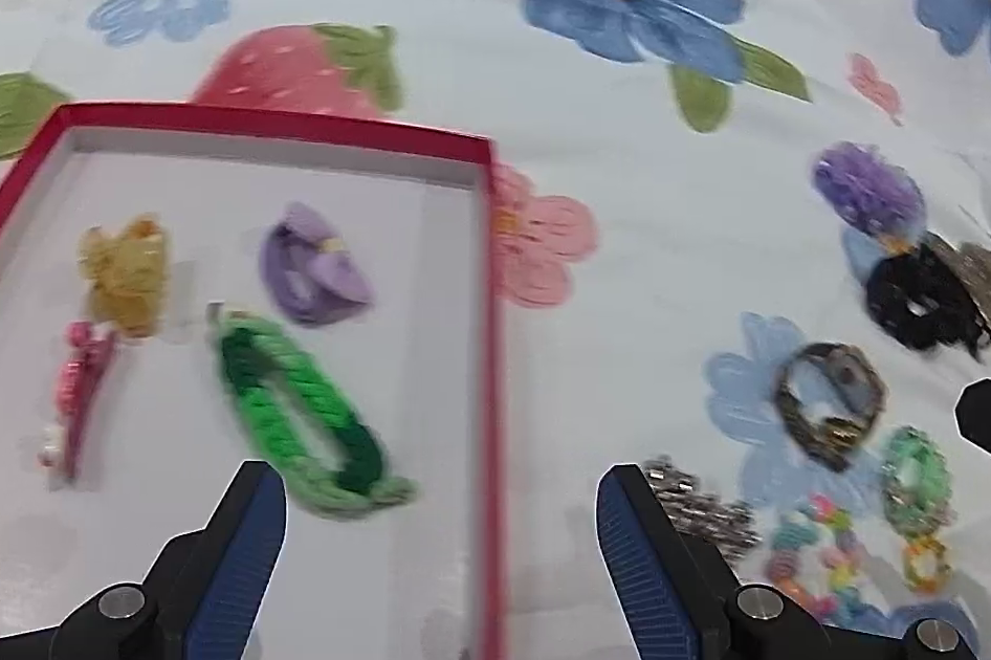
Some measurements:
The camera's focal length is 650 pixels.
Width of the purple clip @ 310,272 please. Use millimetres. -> 35 millimetres
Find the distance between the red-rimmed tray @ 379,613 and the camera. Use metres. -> 0.184 metres
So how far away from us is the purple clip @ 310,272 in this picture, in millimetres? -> 243 millimetres
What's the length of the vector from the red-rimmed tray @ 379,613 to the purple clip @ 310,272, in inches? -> 5.0 inches
